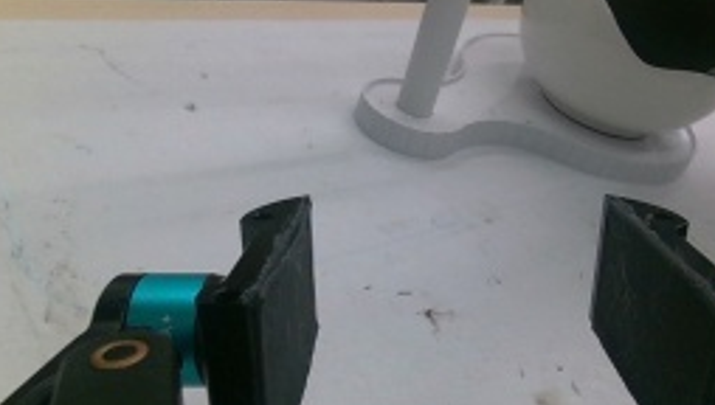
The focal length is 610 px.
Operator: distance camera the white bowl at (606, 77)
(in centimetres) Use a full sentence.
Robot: The camera sees the white bowl at (606, 77) at a depth of 31.9 centimeters.
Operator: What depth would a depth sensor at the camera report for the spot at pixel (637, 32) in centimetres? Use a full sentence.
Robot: Relative to the camera, the spot at pixel (637, 32) sits at a depth of 30.4 centimeters.
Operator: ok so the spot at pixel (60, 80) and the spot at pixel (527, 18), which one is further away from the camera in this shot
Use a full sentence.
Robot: Comparing how far the spot at pixel (60, 80) and the spot at pixel (527, 18) are from the camera, the farther is the spot at pixel (527, 18).
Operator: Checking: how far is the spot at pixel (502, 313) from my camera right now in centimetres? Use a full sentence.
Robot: The spot at pixel (502, 313) has a depth from the camera of 23.1 centimeters.
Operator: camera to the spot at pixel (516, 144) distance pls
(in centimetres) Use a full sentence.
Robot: Along the camera's viewing axis, the spot at pixel (516, 144) is 34.5 centimeters out.
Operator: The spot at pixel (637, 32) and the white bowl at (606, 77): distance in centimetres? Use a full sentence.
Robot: The straight-line distance between the spot at pixel (637, 32) and the white bowl at (606, 77) is 2.7 centimeters.
